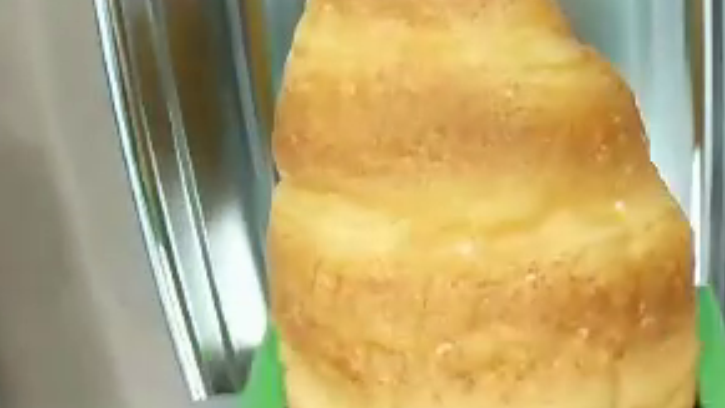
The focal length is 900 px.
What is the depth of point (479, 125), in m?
0.10
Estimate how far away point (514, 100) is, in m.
0.10
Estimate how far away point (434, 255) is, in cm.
9.7
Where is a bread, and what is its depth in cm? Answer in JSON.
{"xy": [482, 297], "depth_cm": 9.6}
